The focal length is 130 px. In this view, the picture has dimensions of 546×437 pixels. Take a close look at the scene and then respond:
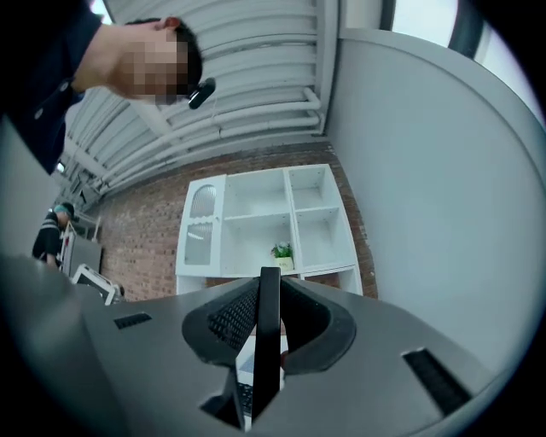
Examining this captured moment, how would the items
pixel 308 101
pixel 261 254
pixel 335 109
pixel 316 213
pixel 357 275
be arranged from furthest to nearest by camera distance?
pixel 308 101 → pixel 335 109 → pixel 261 254 → pixel 316 213 → pixel 357 275

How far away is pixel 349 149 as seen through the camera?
3.222ft

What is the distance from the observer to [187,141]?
3.703ft

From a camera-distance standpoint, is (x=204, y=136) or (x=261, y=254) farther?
(x=204, y=136)

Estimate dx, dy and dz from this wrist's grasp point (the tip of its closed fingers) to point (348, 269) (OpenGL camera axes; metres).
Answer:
(0.382, -0.210, -0.446)

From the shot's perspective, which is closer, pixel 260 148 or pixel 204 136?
pixel 204 136

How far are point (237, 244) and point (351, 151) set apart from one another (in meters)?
1.22

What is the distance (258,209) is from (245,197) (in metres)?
0.17

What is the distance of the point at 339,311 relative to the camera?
0.05m

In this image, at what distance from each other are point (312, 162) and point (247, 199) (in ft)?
2.46

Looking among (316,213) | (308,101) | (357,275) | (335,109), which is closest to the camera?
(357,275)

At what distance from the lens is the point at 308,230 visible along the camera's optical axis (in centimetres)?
89.5

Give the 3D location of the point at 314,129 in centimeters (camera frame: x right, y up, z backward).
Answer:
(44.4, 91.1, -117.5)

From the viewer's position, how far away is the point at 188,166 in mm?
1409

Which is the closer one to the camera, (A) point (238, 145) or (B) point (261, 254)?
(B) point (261, 254)

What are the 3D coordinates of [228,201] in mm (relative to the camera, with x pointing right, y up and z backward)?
(-294, 99, -834)

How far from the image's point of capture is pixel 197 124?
3.181ft

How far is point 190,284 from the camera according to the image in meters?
0.71

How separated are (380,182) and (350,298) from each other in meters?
0.97

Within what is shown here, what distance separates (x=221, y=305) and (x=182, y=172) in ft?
5.91

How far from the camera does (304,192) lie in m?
1.01

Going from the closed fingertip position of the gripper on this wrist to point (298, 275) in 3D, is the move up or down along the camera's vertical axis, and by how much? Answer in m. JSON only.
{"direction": "down", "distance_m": 0.244}

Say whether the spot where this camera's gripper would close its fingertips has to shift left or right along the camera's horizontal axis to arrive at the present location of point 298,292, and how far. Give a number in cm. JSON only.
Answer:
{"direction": "right", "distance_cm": 2.4}

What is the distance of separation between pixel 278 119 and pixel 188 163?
4.029 feet

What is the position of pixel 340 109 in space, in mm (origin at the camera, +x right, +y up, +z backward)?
(642, 993, -918)

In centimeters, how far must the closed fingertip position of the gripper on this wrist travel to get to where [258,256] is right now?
79.3

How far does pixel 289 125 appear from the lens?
108.4cm
